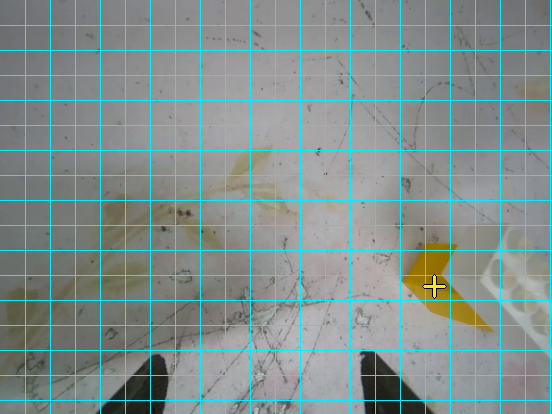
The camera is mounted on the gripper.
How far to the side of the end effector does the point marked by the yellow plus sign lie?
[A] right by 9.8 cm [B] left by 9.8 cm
[A] right by 9.8 cm
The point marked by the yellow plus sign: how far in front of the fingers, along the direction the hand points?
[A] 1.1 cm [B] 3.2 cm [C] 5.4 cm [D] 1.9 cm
[C] 5.4 cm
